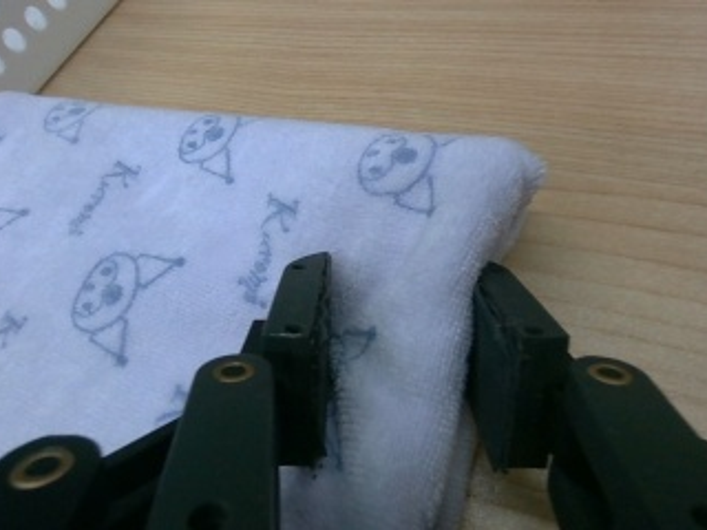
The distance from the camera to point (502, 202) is 0.10 m.
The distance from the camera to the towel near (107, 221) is 0.13 m.
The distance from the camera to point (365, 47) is 0.18 m.
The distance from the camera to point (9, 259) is 0.13 m.
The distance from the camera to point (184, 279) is 0.11 m.
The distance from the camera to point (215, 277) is 0.11 m.
